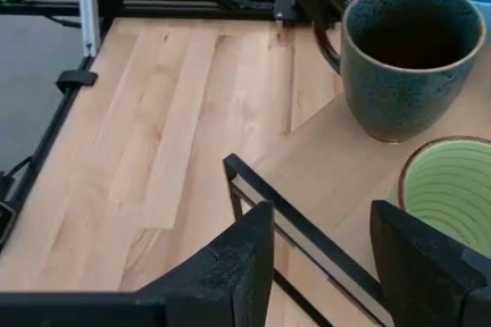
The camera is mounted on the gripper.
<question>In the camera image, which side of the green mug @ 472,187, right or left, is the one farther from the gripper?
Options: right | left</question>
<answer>right</answer>
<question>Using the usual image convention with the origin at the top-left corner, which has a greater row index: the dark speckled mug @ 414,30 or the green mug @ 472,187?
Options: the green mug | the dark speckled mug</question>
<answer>the green mug</answer>
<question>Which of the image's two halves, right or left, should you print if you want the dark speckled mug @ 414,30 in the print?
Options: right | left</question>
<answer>right</answer>
